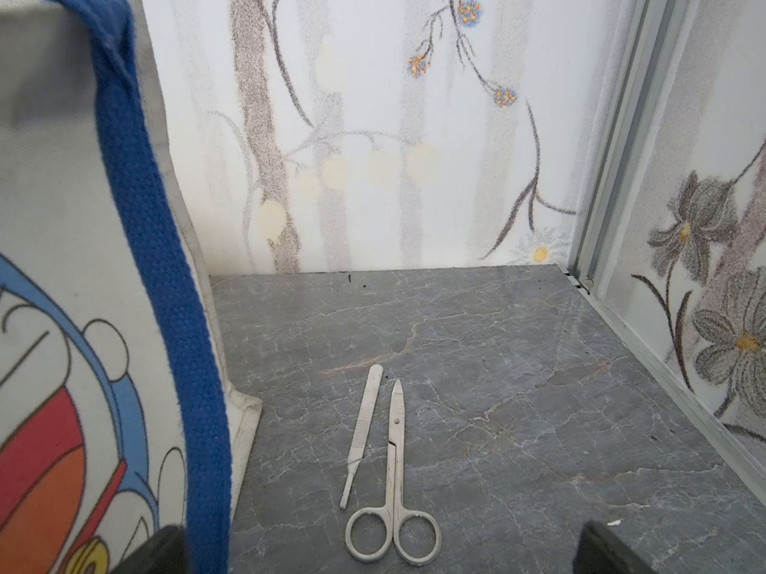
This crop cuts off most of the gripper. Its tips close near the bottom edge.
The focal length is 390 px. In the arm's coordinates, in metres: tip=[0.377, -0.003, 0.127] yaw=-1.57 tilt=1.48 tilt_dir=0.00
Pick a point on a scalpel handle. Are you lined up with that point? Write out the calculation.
Scalpel handle: pixel (362, 433)
Going straight down, the gripper lands: below the image
Gap right in the image ≈ -0.015 m
Gap up in the image ≈ 0.149 m
Image right, in the arm's axes = (cos(yaw), sin(yaw)) = (cos(-1.57), sin(-1.57)) = (0.001, -1.000)
Image up, in the arm's axes = (-sin(yaw), cos(yaw)) = (1.000, 0.001)
Move = gap right × image right + gap up × image up = -0.015 × (0.001, -1.000) + 0.149 × (1.000, 0.001) = (0.149, 0.015) m
New position = tip + move = (0.377, -0.003) + (0.149, 0.015) = (0.526, 0.012) m
Distance to move = √(0.149² + 0.015²) = 0.150 m
Lined up (within 0.02 m)? 0.150 ≥ 0.02, so no
